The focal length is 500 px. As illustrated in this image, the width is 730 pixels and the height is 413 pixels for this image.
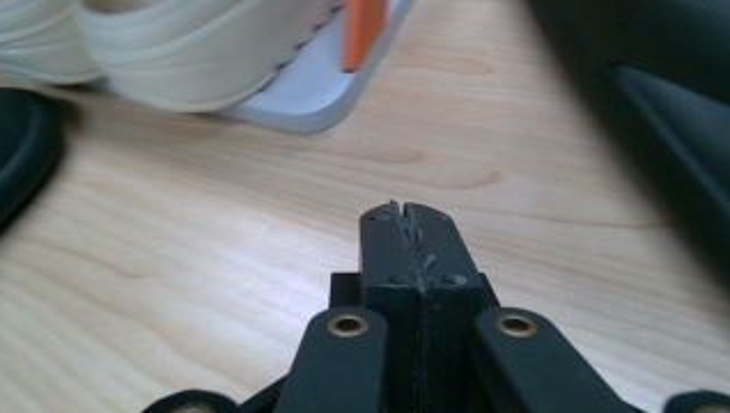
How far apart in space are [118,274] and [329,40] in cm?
14.6

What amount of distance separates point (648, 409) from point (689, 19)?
12.4cm

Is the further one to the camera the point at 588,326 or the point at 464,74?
the point at 464,74

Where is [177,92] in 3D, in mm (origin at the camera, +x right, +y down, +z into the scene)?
(-81, -49, 216)

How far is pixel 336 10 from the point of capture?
26.1 cm

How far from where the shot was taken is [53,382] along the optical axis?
7.30 inches

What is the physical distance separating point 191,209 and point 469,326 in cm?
17.2

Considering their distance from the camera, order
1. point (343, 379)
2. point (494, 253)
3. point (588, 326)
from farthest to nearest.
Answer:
point (494, 253), point (588, 326), point (343, 379)

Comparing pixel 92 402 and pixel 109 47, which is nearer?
pixel 92 402

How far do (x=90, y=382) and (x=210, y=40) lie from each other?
14.1cm

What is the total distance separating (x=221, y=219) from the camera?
0.703 feet

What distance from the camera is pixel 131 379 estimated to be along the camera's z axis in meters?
0.180

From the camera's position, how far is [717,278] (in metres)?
0.162

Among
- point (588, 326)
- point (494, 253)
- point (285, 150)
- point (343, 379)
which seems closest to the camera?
point (343, 379)

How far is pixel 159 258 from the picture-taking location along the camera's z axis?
0.684ft

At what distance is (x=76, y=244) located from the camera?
0.726ft

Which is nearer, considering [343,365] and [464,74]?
[343,365]

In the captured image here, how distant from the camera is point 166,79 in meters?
0.211

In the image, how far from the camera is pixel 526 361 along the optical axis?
64 millimetres

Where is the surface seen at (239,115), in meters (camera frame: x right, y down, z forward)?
(-0.060, -0.044, 0.241)

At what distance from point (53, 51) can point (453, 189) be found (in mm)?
202

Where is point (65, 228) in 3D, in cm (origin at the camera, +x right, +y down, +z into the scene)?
(-13.8, 1.0, 22.8)

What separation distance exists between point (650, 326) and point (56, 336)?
0.717ft
